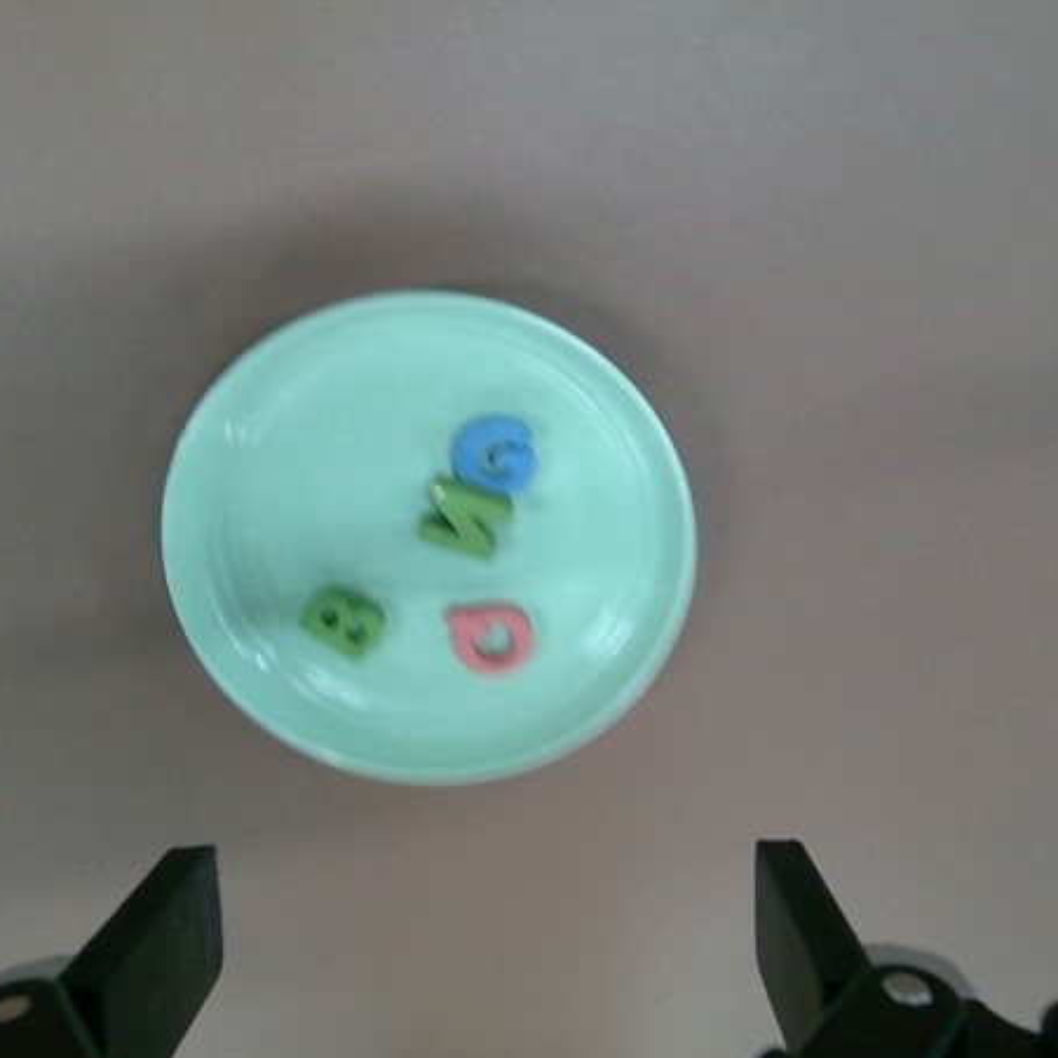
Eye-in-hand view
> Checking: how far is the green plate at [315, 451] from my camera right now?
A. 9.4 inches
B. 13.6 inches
B. 13.6 inches
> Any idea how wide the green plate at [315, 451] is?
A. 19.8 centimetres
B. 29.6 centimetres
A. 19.8 centimetres
